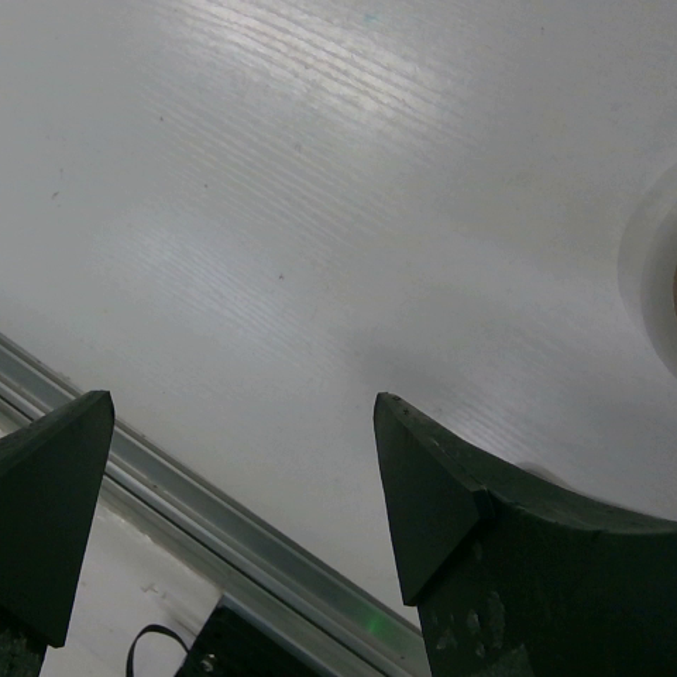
What lateral correction lines the TCP up with the metal rail?
Answer: Right 54 millimeters.
